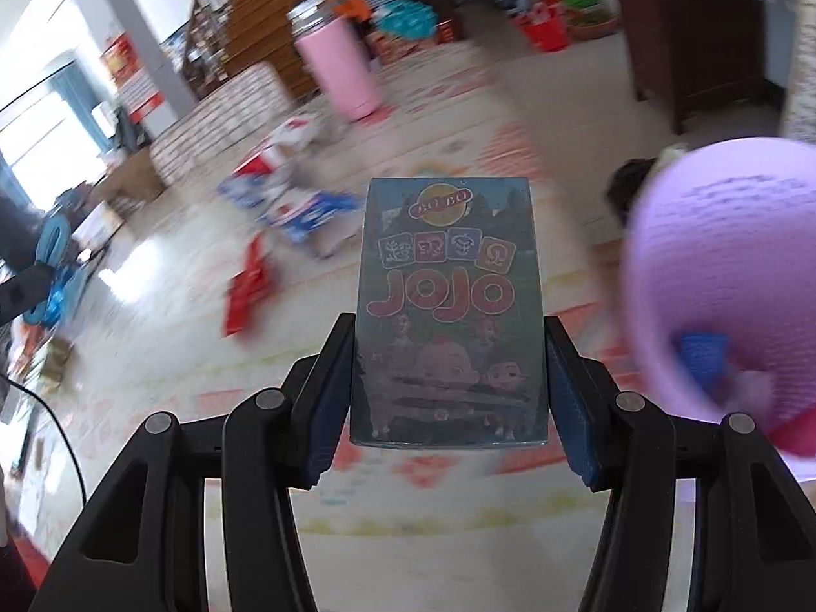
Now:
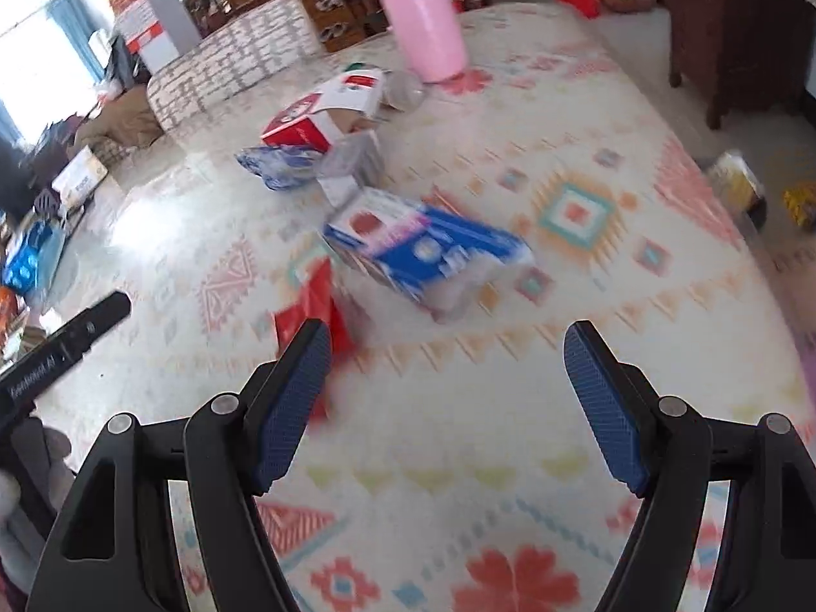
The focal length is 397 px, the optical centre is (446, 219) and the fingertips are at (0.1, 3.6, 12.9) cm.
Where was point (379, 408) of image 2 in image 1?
[283, 321]
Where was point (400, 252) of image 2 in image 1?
[298, 218]
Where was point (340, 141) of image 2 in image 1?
[282, 165]
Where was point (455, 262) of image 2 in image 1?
[327, 217]
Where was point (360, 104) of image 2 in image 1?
[296, 139]
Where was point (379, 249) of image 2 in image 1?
[287, 220]
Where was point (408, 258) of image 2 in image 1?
[302, 220]
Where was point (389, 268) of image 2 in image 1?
[291, 228]
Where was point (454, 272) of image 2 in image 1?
[324, 221]
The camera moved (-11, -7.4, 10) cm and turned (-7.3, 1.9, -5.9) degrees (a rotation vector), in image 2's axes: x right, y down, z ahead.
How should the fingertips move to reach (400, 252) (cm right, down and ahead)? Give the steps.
In image 1: (298, 218)
Lens distortion: too large to triangulate
Estimated depth: about 22.2 cm
Right of the camera = (x - centre x) * depth / focal length = (400 - 446) * 22.2 / 397 = -2.6 cm
Down from the camera = (y - centre y) * depth / focal length = (252 - 219) * 22.2 / 397 = 1.8 cm
From the fingertips = (right, down, depth) - fingertips = (-2.6, 1.8, 22.2) - (0.1, 3.6, 12.9) = (-2.7, -1.8, 9.3) cm
Would the fingertips close on that exact spot? no
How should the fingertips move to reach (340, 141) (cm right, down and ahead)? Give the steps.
In image 1: (282, 165)
Lens distortion: too large to triangulate
Estimated depth: about 32.0 cm
Right of the camera: about -8.9 cm
Down from the camera: about -6.5 cm
From the fingertips = (right, down, depth) - fingertips = (-8.9, -6.5, 32.0) - (0.1, 3.6, 12.9) = (-9.0, -10.1, 19.1) cm
Would the fingertips close on that exact spot? no
